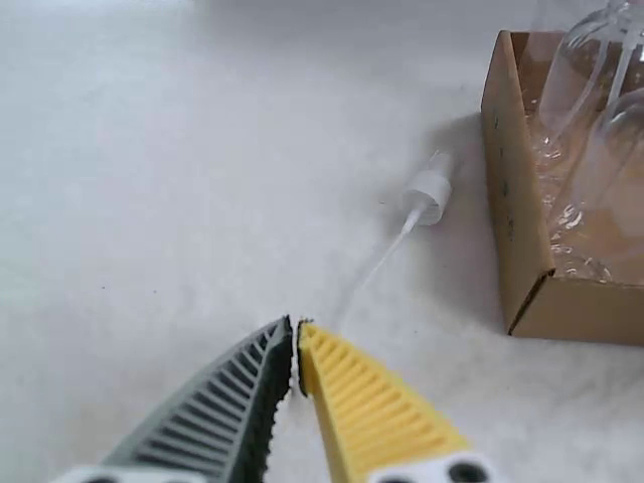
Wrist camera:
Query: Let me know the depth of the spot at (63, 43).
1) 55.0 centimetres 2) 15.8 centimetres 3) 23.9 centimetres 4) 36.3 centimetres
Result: 4
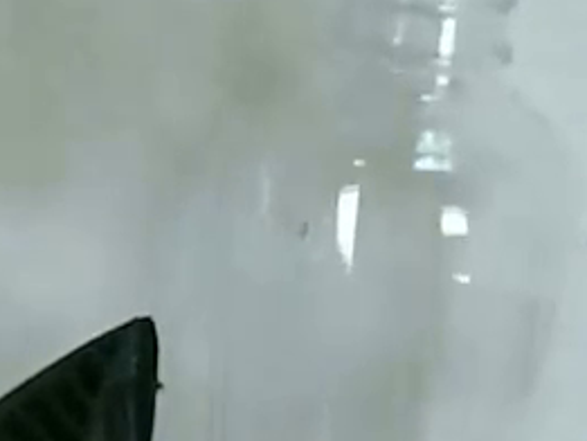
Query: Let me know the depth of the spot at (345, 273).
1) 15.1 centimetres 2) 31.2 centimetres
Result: 1
